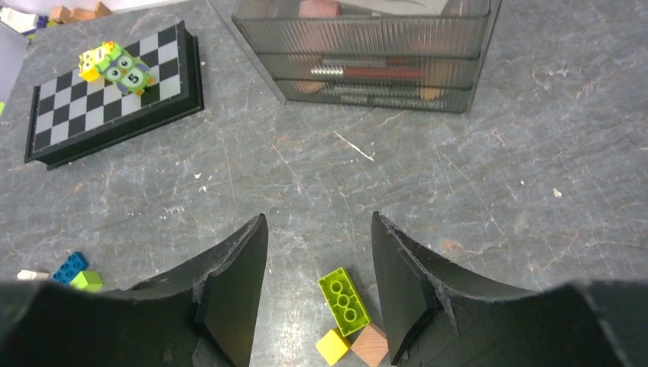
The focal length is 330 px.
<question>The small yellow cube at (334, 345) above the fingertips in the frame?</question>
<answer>No.</answer>
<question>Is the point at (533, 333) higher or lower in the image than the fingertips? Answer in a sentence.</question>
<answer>The point at (533, 333) is lower in the image.</answer>
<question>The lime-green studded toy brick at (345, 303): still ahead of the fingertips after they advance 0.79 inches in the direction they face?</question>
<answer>yes</answer>
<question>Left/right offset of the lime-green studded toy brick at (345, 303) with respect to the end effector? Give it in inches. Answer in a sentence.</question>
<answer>Laterally, the lime-green studded toy brick at (345, 303) lies away from the gripper tips by 1.0 inches to the right.</answer>
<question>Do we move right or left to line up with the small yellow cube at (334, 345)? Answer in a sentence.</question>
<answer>Horizontally, the small yellow cube at (334, 345) is offset from the gripper to the right.</answer>
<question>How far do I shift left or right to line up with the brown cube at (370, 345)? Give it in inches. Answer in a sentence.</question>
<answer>Compared with the fingertips, the brown cube at (370, 345) sits off to the side by 1.9 inches to the right.</answer>
